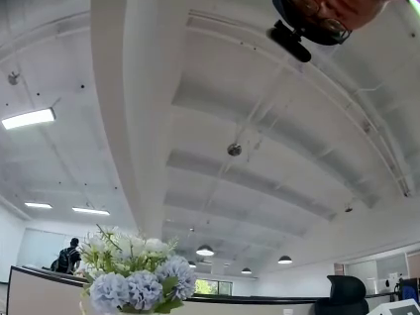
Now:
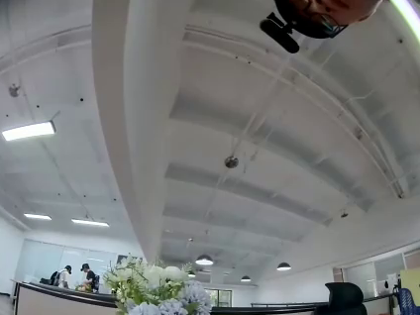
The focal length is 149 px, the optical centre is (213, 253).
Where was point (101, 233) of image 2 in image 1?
[102, 221]
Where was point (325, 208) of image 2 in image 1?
[329, 202]
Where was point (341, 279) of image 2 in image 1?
[342, 274]
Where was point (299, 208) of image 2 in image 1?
[303, 201]
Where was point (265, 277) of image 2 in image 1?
[266, 270]
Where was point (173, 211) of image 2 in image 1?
[175, 200]
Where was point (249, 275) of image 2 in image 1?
[249, 268]
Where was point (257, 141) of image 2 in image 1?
[261, 129]
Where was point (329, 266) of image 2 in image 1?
[330, 262]
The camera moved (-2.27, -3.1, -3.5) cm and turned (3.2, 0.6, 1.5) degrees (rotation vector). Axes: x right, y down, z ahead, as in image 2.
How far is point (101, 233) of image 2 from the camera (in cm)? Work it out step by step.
In image 1: (102, 221)
Lens distortion: too large to triangulate
Estimated depth ≈ 438.5 cm
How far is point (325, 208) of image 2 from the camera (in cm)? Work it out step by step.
In image 1: (329, 202)
Lens distortion: too large to triangulate
Estimated depth ≈ 366.8 cm
